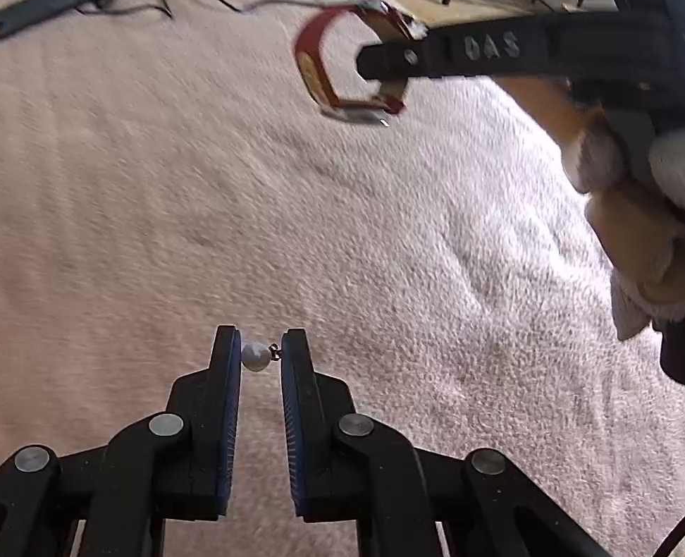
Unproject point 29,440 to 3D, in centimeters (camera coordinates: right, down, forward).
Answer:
(-11.1, 6.5, 12.3)

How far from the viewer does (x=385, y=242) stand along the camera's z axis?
23.3cm

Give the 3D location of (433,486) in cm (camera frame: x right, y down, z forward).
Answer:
(1.8, 3.8, 7.3)

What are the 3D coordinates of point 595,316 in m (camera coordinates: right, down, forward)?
(0.181, 0.031, 0.271)

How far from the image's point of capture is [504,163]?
1.061 ft

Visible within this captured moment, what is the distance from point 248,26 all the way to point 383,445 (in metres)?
0.350

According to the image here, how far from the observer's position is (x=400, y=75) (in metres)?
0.173

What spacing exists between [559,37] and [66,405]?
0.665ft

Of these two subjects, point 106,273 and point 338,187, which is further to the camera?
point 338,187

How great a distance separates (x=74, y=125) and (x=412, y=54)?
189 millimetres

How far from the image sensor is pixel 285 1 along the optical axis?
0.363 meters

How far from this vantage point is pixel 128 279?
0.172m

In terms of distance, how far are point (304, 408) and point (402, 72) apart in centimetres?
14.5

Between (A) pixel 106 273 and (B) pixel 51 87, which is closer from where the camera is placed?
(A) pixel 106 273

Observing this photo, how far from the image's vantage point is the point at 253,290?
0.191 meters

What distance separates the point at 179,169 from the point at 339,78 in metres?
0.161

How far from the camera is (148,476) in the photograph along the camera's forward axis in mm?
62

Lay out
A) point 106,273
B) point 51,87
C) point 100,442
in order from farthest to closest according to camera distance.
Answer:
point 51,87 → point 106,273 → point 100,442

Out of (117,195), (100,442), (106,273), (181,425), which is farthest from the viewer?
(117,195)

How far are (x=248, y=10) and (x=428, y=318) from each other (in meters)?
0.310

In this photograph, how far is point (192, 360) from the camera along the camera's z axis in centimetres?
16.5

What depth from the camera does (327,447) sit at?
0.262 feet

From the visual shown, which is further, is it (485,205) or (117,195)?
(485,205)
